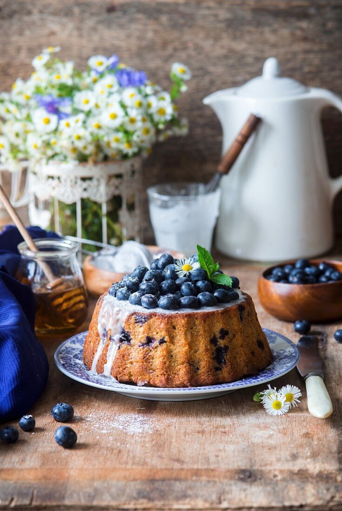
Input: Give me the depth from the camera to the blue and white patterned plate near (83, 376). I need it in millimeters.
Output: roughly 1007 mm
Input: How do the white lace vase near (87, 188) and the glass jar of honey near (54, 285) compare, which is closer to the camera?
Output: the glass jar of honey
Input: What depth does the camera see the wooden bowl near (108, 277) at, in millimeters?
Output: roughly 1261 mm
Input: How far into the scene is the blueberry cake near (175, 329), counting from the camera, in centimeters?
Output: roughly 99.1 cm
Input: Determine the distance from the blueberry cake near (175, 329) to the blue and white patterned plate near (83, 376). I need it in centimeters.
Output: roughly 10.6 cm
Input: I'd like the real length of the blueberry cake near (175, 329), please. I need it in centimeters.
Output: roughly 17.5 cm
